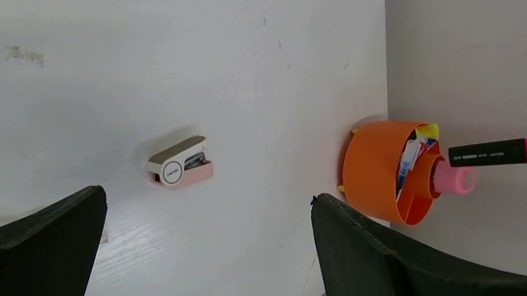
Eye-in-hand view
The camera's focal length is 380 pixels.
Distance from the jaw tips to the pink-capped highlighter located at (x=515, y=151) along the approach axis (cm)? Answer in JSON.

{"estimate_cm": 18.4}

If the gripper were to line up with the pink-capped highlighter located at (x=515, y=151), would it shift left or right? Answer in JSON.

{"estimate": "right"}

